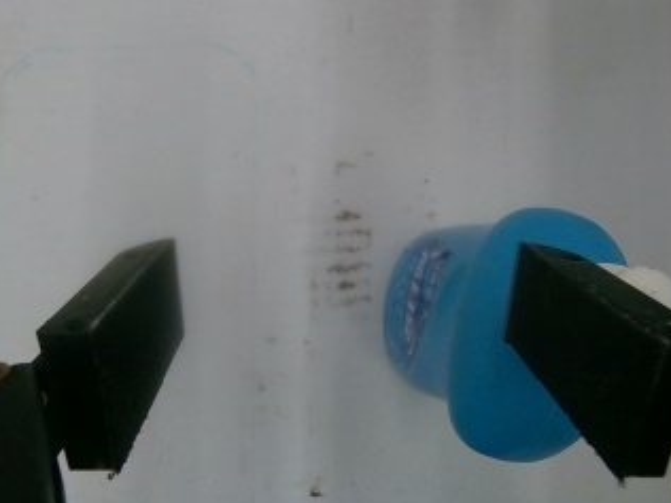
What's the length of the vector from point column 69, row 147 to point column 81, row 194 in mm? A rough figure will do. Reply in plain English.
About 33 millimetres, straight-line.
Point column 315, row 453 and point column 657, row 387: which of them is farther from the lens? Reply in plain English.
Point column 315, row 453, I'd say.
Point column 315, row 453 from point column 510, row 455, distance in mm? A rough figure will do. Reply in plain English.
About 171 millimetres, straight-line.
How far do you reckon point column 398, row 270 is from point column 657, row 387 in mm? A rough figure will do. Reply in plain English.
Roughly 222 millimetres in a straight line.
